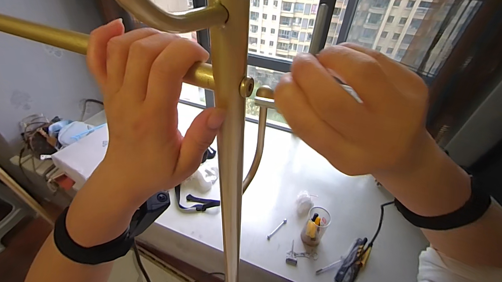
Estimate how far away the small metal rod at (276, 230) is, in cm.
101.9
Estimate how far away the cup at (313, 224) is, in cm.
95.1
